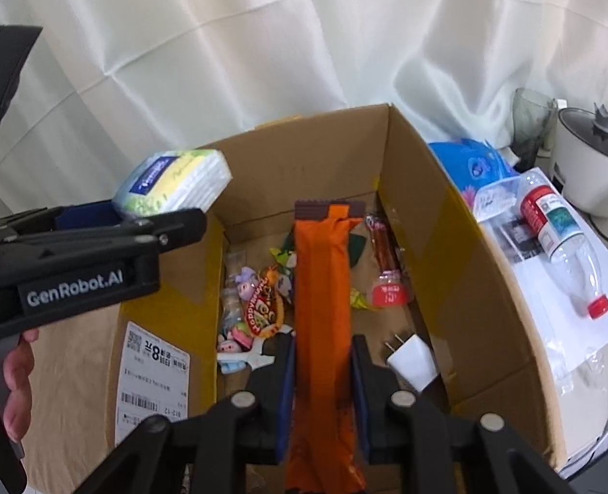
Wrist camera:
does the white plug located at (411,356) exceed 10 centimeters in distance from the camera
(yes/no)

Yes.

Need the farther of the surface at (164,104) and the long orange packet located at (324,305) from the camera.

The surface at (164,104).

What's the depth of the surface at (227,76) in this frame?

Approx. 30.7 centimeters.

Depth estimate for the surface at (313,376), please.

Approx. 10.0 centimeters.

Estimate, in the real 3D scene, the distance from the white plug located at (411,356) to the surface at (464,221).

Approx. 13.5 centimeters.

